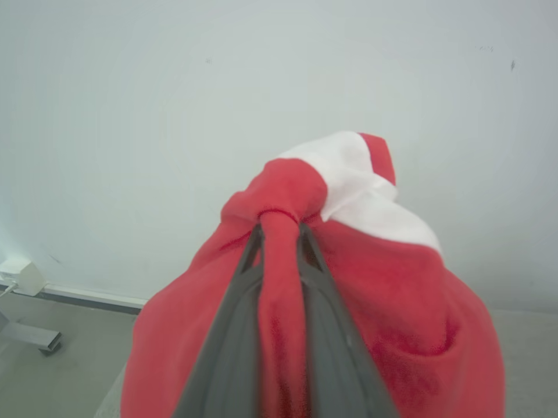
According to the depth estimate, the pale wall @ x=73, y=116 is 434 millimetres from the camera.
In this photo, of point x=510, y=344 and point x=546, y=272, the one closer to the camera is point x=510, y=344.
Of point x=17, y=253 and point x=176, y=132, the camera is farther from point x=17, y=253.
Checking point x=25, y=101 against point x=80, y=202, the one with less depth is point x=25, y=101.
